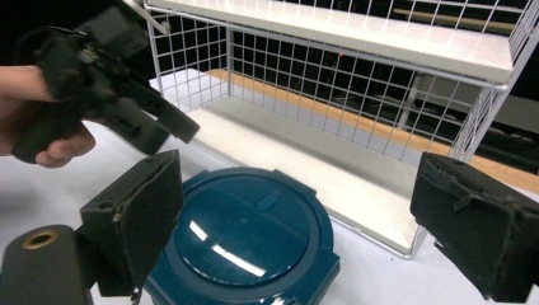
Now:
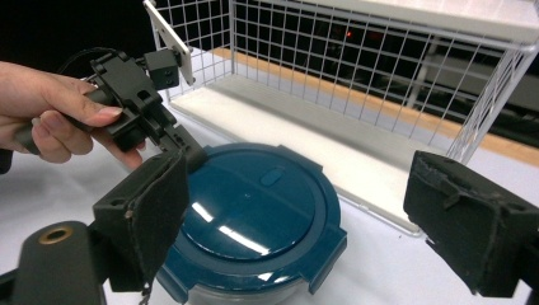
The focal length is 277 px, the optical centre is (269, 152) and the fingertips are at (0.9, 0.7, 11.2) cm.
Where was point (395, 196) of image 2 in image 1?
[388, 218]
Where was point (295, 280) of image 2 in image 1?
out of view
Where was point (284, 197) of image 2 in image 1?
[279, 221]
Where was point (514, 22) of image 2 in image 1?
[487, 64]
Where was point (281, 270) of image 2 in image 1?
[276, 295]
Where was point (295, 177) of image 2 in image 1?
[290, 201]
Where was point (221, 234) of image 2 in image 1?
[218, 258]
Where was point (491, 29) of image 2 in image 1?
[468, 69]
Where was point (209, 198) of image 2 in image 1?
[206, 222]
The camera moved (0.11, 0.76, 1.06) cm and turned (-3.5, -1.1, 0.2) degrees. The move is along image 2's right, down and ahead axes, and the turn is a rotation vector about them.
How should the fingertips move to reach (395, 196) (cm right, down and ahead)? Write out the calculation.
Same point in image 1: (388, 218)
Lens distortion: small
Without the rotation = (388, 218) rotated by (3.5, 1.1, -0.2) degrees = (393, 200)
Parallax in y = 200 - 196 = 4 px, too small to triangulate
Depth by eye ≈ 30.4 cm
Right of the camera ≈ 14.0 cm
Down from the camera ≈ 4.9 cm
Offset = (right, down, depth) - fingertips = (14.0, 4.9, 30.4) - (0.9, 0.7, 11.2) = (13.1, 4.2, 19.2) cm
Between the fingers? no
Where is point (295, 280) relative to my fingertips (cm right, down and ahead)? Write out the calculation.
Same point in image 1: out of view, so can't triangulate
Depth by eye ≈ 17.1 cm
Right of the camera = (x - centre x) · depth / focal length = (295 - 269) · 17.1 / 277 = 1.6 cm
Down from the camera = (y - centre y) · depth / focal length = (280 - 152) · 17.1 / 277 = 7.9 cm
Offset = (right, down, depth) - fingertips = (1.6, 7.9, 17.1) - (0.9, 0.7, 11.2) = (0.7, 7.2, 5.9) cm
Between the fingers? no
